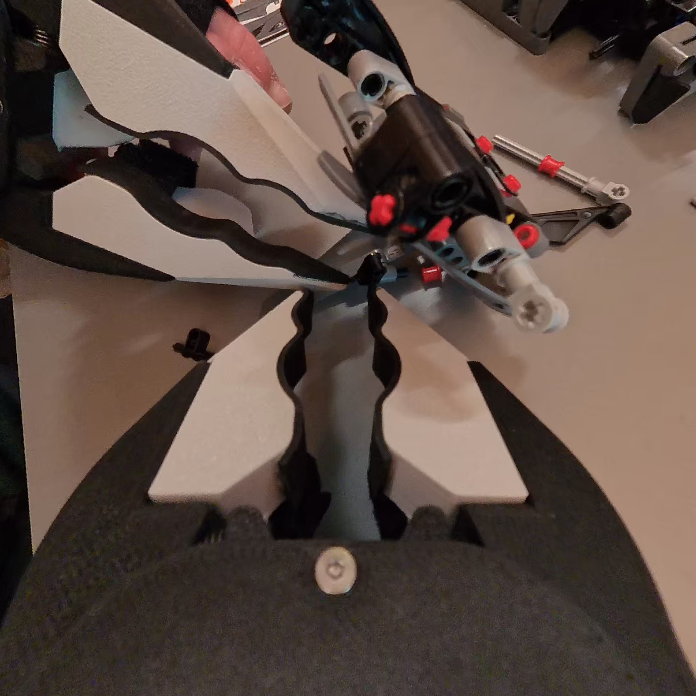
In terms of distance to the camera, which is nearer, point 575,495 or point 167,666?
point 167,666

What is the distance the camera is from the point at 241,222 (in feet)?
0.50

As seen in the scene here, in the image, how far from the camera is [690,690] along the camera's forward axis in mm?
47

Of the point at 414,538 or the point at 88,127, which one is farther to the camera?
the point at 88,127

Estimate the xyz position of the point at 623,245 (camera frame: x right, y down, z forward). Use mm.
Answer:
(113, -43, 146)

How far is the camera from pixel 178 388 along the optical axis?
0.278 ft

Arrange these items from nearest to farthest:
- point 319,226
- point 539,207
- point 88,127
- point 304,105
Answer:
point 88,127
point 539,207
point 319,226
point 304,105

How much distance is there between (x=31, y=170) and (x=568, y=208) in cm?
20.1

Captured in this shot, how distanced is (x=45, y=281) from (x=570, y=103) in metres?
0.32

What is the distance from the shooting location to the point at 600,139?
6.26 inches

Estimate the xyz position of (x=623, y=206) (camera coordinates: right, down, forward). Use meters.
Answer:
(0.111, -0.058, 0.142)

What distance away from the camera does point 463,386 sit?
0.289 ft

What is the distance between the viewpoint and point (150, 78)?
90 millimetres

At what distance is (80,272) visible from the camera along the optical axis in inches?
8.43

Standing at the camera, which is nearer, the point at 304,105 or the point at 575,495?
the point at 575,495

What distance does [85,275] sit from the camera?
0.21 metres

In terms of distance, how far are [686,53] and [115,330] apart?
0.28m

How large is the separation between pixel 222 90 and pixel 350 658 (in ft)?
0.40

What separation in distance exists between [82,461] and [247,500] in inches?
6.46

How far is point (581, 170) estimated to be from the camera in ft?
0.52

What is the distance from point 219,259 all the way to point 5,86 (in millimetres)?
69

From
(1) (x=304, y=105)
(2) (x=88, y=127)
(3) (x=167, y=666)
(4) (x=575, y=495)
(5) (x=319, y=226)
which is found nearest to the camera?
(3) (x=167, y=666)

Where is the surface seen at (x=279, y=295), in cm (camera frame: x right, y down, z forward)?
(-3.5, -2.7, 17.8)
